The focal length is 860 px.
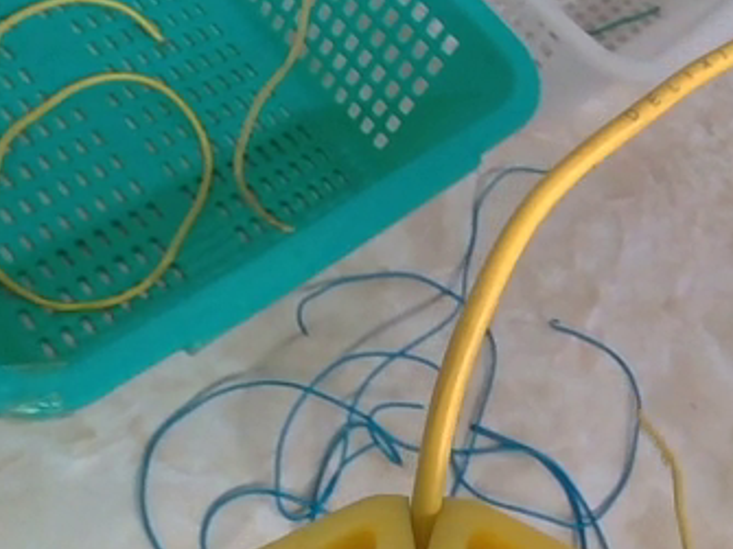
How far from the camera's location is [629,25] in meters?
0.558

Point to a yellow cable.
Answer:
(604, 149)

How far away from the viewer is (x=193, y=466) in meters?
0.354

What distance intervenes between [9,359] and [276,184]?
0.473 feet

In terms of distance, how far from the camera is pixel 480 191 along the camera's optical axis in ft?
1.519

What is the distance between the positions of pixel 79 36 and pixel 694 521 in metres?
0.381

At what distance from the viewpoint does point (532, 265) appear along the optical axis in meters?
0.452

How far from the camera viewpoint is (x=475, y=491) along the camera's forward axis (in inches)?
14.93

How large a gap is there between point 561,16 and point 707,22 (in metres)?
0.091

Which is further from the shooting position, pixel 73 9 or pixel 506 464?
pixel 73 9

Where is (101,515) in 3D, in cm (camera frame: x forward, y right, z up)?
(33.6, -10.0, -9.1)

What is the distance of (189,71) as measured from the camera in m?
0.435

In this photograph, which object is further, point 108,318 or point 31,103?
point 31,103

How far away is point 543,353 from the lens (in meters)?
0.430

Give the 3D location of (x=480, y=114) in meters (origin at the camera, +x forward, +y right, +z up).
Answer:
(0.363, 0.049, 0.068)

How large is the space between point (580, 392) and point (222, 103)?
0.753ft

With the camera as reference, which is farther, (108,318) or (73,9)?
(73,9)

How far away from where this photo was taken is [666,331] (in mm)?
459
